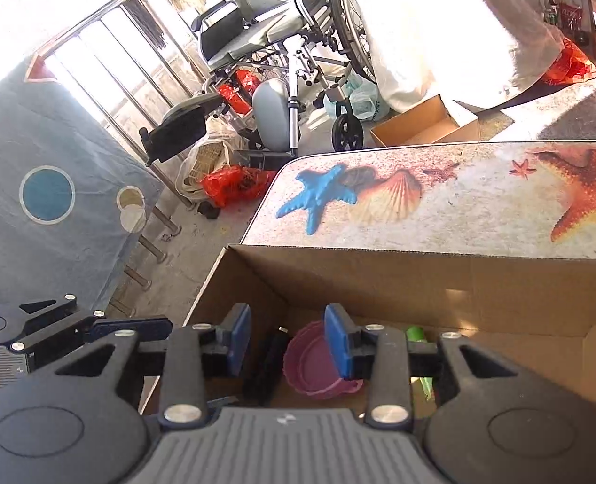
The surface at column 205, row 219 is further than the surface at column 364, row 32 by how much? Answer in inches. Approximately 14.3 inches.
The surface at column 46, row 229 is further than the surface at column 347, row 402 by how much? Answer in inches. Approximately 29.8 inches.
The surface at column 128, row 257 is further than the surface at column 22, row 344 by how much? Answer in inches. Approximately 47.4 inches.
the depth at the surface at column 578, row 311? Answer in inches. Approximately 7.3 inches.
